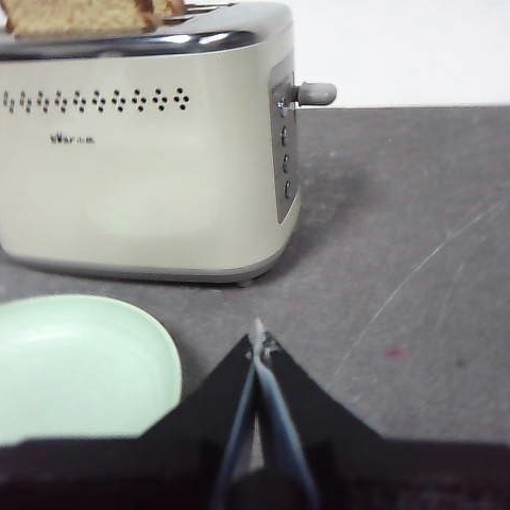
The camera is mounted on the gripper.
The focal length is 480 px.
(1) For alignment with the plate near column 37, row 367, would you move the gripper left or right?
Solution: left
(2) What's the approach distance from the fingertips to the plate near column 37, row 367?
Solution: about 14.5 cm
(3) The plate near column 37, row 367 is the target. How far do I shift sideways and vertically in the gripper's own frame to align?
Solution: 14.0 cm to the left, 10.6 cm down
